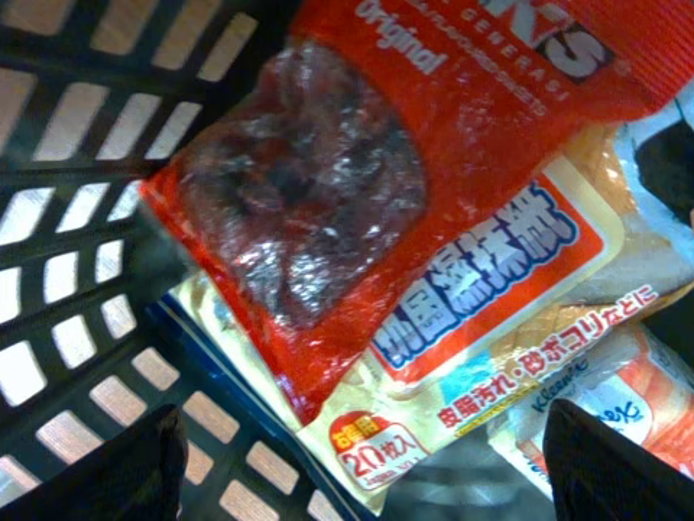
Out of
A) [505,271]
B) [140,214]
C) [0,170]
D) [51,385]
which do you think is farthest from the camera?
[140,214]

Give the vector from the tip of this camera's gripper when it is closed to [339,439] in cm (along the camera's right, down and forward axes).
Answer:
(-0.6, 3.7, 9.0)

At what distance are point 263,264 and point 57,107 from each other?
68 millimetres

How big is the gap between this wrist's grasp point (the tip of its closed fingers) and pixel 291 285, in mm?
60

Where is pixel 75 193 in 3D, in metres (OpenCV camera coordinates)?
(-0.088, -0.022, 0.156)

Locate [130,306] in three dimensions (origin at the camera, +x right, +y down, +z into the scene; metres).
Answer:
(-0.094, 0.020, 0.208)

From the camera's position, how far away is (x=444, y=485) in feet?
0.740

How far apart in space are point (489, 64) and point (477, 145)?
2.1 cm

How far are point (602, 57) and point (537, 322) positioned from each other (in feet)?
0.257

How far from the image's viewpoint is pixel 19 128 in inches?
4.70

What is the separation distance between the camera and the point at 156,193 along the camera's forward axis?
0.586 feet

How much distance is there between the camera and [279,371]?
0.157 metres

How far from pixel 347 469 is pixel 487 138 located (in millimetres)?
142

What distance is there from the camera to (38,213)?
148 mm

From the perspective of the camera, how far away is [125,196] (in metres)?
0.180

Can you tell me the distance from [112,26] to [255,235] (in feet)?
0.217

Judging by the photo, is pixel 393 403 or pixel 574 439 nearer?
pixel 574 439

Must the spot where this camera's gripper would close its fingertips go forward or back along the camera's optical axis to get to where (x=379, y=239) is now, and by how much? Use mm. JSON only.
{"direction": "forward", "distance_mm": 37}

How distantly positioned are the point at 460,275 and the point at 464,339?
0.022 meters

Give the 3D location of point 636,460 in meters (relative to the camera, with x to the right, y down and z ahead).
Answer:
(0.042, 0.029, 0.066)

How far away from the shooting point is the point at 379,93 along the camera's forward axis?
128 mm

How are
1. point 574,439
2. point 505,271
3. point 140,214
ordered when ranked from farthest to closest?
point 140,214 > point 505,271 > point 574,439

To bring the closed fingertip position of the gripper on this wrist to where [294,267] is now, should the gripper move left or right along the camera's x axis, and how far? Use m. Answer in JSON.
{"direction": "left", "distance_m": 0.019}

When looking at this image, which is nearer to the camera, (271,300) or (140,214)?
(271,300)

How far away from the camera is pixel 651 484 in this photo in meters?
0.060

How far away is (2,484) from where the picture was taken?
0.145m

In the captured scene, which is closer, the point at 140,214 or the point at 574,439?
the point at 574,439
